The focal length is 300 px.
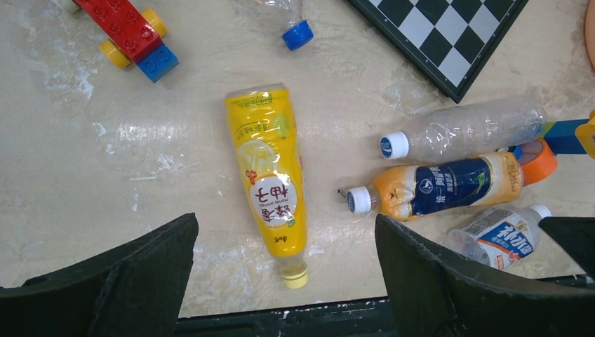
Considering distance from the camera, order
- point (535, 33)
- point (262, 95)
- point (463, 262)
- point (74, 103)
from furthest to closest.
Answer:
point (535, 33), point (74, 103), point (262, 95), point (463, 262)

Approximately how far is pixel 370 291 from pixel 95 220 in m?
0.337

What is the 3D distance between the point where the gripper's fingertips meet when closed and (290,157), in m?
0.151

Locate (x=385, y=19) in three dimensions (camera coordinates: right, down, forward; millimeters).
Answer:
(97, -178, 350)

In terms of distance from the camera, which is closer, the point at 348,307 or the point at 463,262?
the point at 463,262

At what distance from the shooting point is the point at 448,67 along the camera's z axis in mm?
376

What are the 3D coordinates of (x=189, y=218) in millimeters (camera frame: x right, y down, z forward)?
(-51, 21, 135)

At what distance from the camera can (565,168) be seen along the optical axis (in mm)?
465

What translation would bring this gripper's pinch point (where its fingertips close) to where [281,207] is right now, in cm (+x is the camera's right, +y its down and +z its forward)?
(-1.3, 1.2, 15.1)

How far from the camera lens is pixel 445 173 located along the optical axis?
1.154 feet

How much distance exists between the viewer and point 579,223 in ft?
0.871

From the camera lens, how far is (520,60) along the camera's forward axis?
0.427 meters

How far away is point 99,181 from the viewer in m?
0.309

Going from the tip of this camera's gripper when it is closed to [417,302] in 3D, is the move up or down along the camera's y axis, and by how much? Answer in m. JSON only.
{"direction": "down", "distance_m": 0.018}

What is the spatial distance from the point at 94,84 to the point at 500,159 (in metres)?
0.461

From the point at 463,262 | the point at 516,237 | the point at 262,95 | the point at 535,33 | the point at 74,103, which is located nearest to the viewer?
the point at 463,262

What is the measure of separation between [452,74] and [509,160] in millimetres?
128

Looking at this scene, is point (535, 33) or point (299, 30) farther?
point (535, 33)

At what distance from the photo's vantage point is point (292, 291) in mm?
371

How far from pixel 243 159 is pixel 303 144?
0.093 metres

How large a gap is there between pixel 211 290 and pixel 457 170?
0.321 m

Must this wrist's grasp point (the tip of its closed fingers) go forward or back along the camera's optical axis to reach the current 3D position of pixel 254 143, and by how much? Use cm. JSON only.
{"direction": "forward", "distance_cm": 13.3}

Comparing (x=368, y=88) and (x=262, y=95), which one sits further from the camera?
(x=368, y=88)

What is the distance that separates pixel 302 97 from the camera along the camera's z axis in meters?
0.355

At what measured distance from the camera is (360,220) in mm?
386

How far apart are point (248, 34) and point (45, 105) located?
215mm

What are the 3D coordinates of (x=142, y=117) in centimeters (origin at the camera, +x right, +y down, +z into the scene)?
(-16.7, -5.6, 31.4)
